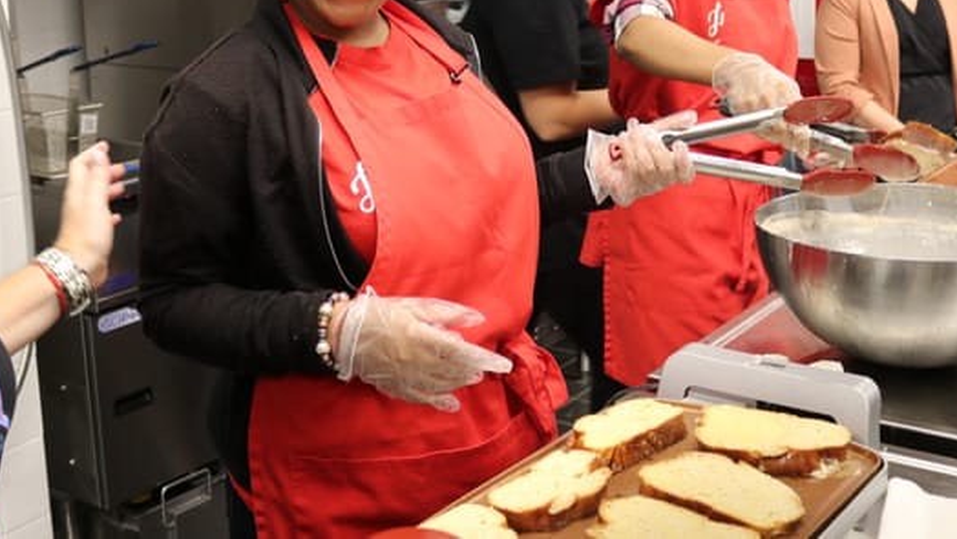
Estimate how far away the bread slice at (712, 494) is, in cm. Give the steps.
Edge pixels: (650, 463), (801, 519)
Real size ≈ 15.3 cm
Size in pixels = √((801 - 650)² + (519 - 463)²) = 161 px
Focal length ≈ 1320 px
Depth = focal length · real size / size in pixels = 1320 · 15.3 / 161 = 125.4 cm
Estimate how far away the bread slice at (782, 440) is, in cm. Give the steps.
Edge pixels: (694, 428), (843, 453)
Real size ≈ 15.3 cm
Size in pixels = √((843 - 694)² + (453 - 428)²) = 151 px
Depth = focal length · real size / size in pixels = 1320 · 15.3 / 151 = 133.7 cm
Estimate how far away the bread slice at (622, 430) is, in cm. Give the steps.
Edge pixels: (577, 448), (678, 406)
Real size ≈ 11.3 cm
Size in pixels = √((678 - 577)² + (448 - 406)²) = 109 px
Depth = focal length · real size / size in pixels = 1320 · 11.3 / 109 = 136.8 cm
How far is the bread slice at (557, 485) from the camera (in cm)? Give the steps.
Edge pixels: (506, 521), (601, 459)
Real size ≈ 10.6 cm
Size in pixels = √((601 - 506)² + (521 - 459)²) = 113 px
Depth = focal length · real size / size in pixels = 1320 · 10.6 / 113 = 123.8 cm
